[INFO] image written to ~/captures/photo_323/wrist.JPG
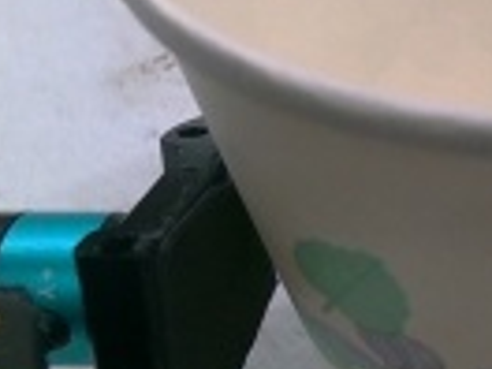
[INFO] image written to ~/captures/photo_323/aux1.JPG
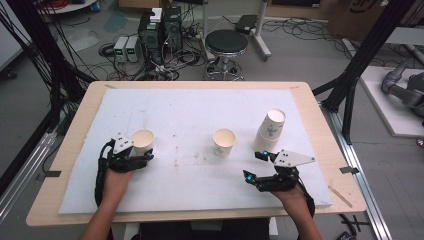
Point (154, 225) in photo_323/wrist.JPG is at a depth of 78 mm.
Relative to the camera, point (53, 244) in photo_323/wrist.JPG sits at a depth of 80 mm.
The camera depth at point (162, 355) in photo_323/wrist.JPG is 78 mm.
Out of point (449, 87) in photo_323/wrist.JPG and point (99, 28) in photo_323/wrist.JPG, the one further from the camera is point (99, 28) in photo_323/wrist.JPG.
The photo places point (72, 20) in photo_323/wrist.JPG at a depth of 195 mm.
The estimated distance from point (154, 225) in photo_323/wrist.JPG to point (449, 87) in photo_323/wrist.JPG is 40 mm.
